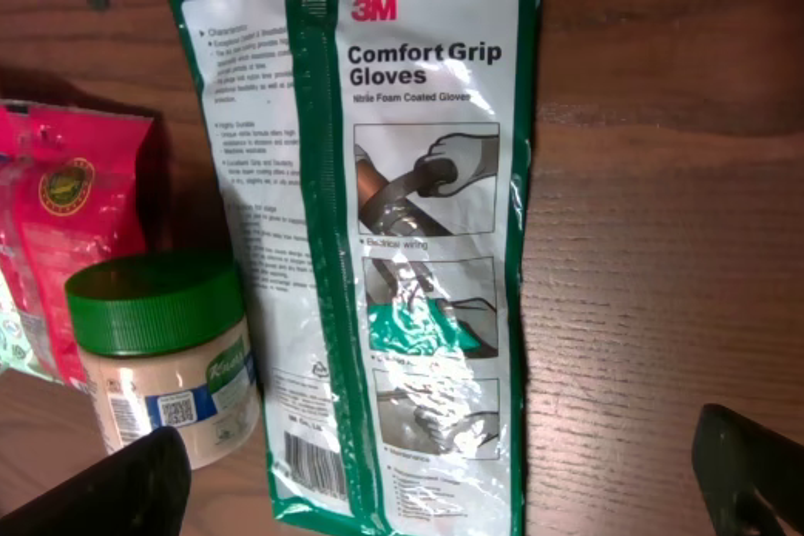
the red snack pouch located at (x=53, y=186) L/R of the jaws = Left
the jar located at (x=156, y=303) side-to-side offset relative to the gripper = Left: 101 millimeters
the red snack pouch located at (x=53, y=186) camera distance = 224 millimeters
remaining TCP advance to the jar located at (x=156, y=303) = 92 millimeters
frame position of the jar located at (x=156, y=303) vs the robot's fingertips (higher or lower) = Higher
